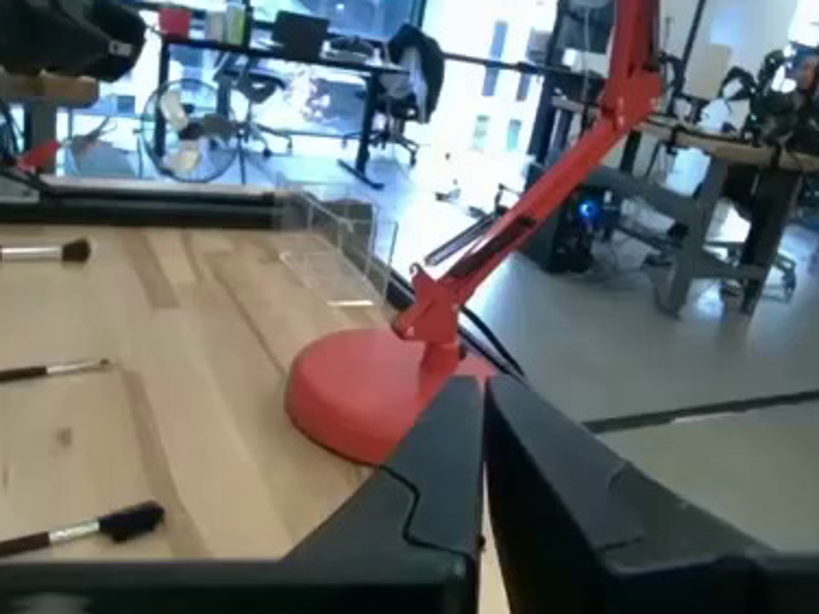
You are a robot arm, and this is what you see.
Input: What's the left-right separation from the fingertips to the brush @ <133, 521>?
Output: Measured left/right from the fingertips, the brush @ <133, 521> sits 14.6 cm left.
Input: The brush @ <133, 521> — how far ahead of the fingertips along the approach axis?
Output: Looking down the gripper's axis, the fingertips are behind the brush @ <133, 521> by 17.2 cm.
